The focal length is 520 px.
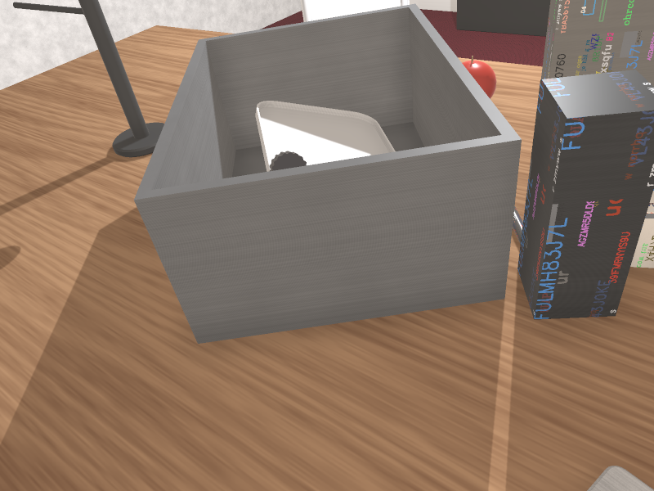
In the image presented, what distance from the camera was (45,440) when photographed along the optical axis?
0.45 metres

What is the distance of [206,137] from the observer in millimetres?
627

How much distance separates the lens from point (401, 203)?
1.385ft

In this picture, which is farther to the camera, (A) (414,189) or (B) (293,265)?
(B) (293,265)

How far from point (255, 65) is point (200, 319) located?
1.327 feet

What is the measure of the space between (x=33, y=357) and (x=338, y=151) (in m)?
0.41

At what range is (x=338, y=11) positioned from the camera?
2.04 m

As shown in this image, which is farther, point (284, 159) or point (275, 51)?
point (275, 51)

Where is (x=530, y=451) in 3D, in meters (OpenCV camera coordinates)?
(0.148, 0.150, 0.381)

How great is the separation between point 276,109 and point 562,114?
442 millimetres

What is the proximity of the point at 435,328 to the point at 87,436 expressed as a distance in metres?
0.32

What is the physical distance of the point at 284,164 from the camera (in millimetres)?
531

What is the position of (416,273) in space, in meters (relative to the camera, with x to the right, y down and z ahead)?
(0.081, 0.025, 0.471)

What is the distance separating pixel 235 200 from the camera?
41.0cm

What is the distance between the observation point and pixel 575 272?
0.43 meters

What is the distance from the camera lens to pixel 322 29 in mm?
708

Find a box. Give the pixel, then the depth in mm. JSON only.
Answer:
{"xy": [586, 192], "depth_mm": 386}

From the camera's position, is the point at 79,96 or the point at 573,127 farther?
the point at 79,96
